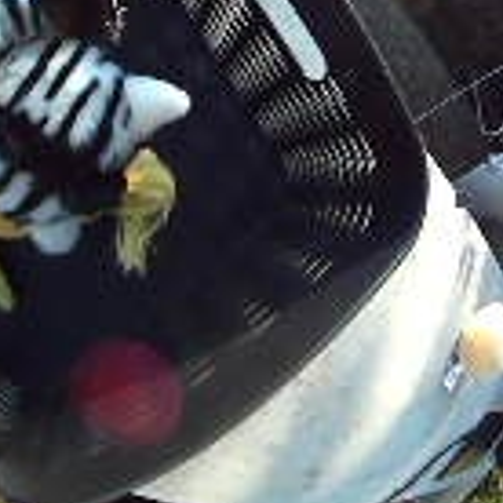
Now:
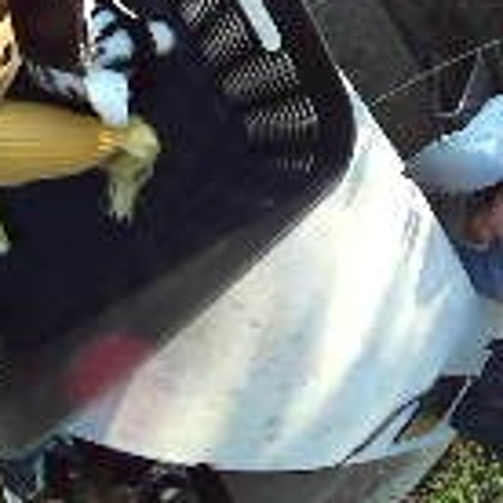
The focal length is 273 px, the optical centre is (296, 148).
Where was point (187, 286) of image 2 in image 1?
[219, 378]
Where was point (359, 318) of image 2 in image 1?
[410, 366]
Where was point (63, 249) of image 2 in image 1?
[80, 306]
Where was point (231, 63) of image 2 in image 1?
[265, 94]
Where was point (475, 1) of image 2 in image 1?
out of view
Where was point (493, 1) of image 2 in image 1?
out of view
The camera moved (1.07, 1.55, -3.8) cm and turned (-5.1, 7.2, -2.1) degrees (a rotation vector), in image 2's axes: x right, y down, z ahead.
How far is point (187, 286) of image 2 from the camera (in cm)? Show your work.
Same point in image 1: (219, 378)
Lens distortion: too large to triangulate
Depth by eye ~ 13.8 cm
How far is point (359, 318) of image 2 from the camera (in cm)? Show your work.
Same point in image 1: (410, 366)
Lens distortion: too large to triangulate
Depth by eye ~ 38.9 cm
